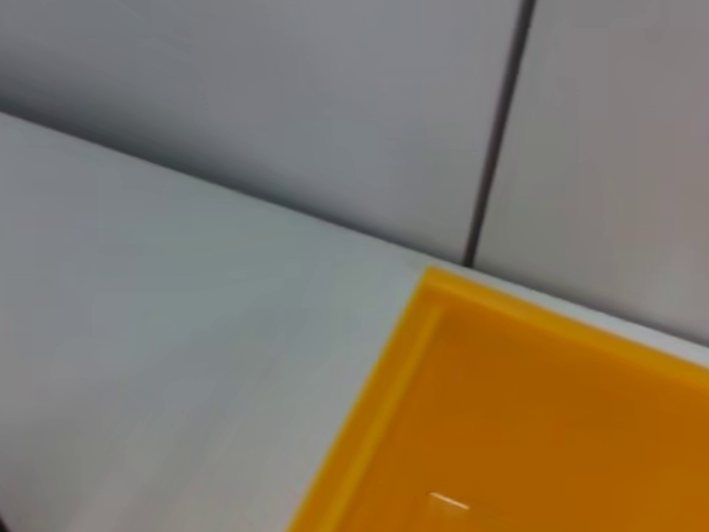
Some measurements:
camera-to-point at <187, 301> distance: 40.9 centimeters
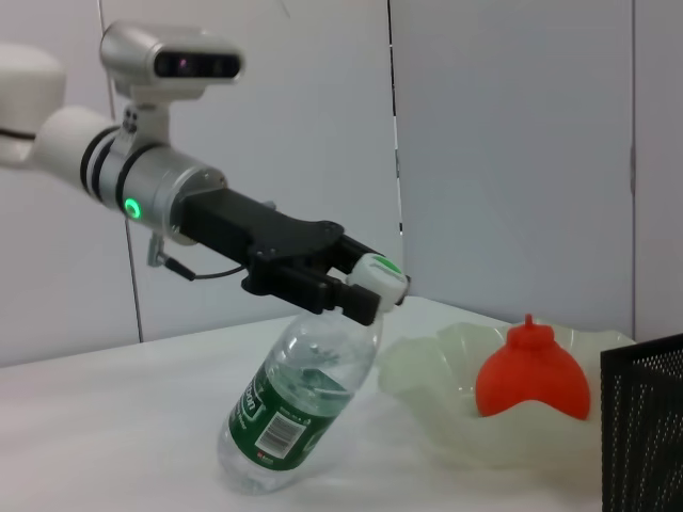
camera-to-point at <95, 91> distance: 79.3 centimeters
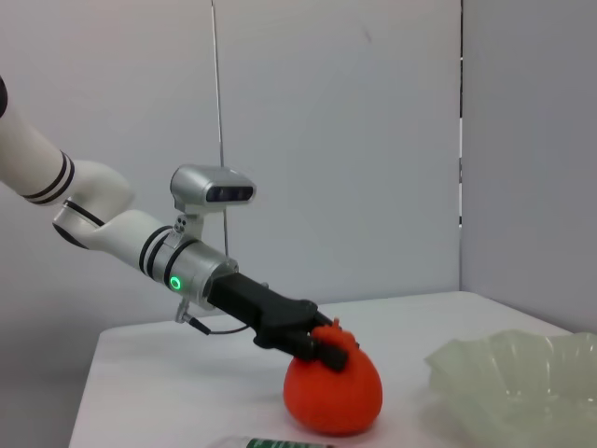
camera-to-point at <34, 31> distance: 76.4 centimeters
